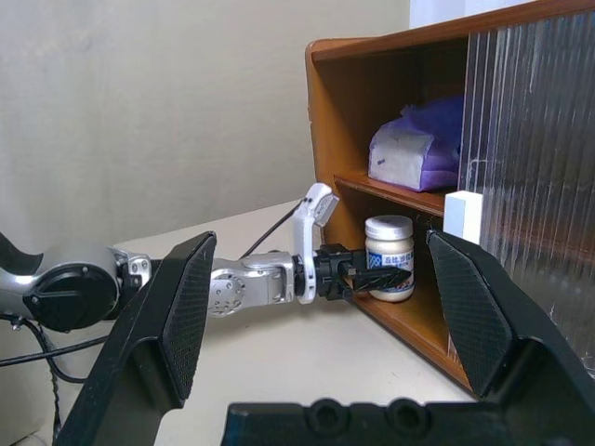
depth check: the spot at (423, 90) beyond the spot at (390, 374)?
yep
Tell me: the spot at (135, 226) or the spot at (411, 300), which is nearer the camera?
the spot at (411, 300)
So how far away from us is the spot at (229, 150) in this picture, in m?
0.995 m
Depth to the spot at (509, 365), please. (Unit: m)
0.070 m
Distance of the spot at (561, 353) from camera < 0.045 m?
nope
